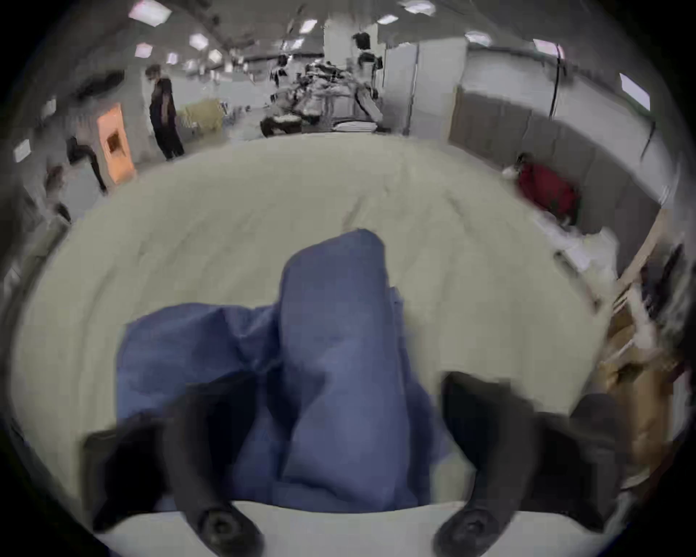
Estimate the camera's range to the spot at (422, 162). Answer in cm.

44.9

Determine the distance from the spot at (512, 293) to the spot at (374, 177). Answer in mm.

282

